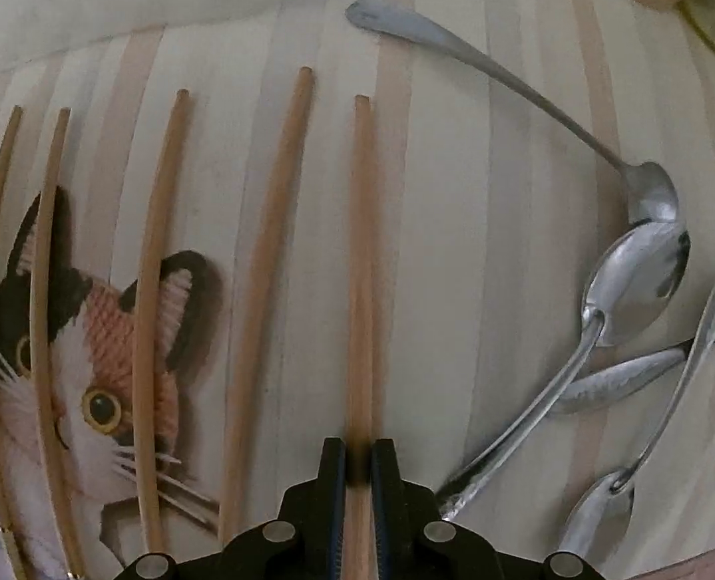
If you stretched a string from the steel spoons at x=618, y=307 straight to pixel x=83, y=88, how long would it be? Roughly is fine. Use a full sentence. From the steel spoons at x=618, y=307 to pixel x=83, y=88 it is 21 centimeters.
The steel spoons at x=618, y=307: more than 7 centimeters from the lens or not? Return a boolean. True
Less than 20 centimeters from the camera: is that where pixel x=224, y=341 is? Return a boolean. True
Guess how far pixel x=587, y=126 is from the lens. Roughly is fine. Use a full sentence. The estimated depth of pixel x=587, y=126 from the camera is 13 centimeters.
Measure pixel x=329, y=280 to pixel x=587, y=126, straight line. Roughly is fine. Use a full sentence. Pixel x=329, y=280 and pixel x=587, y=126 sit about 11 centimeters from each other.
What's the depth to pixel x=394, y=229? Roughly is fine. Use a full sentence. The camera is separated from pixel x=394, y=229 by 12 centimeters.
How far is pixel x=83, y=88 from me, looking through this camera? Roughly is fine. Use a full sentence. Pixel x=83, y=88 sits 12 centimeters from the camera.
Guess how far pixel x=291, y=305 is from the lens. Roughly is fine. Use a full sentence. The distance from the camera to pixel x=291, y=305 is 12 centimeters.
